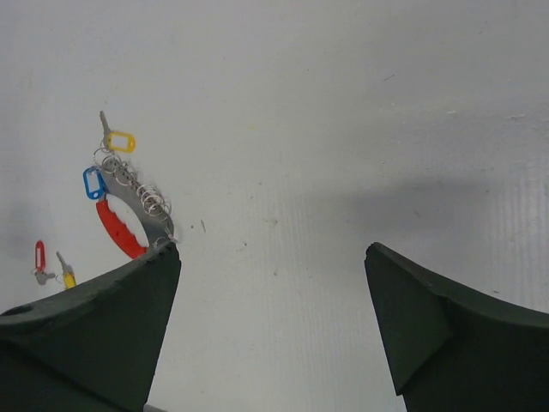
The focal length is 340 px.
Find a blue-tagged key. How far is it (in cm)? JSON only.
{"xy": [94, 184], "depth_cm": 45.3}
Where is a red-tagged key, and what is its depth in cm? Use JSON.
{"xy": [39, 249], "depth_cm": 54.1}
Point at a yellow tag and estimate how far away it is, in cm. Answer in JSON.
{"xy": [118, 141], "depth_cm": 42.1}
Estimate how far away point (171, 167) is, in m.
0.379
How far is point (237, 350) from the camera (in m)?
0.351
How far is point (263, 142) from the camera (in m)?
0.316
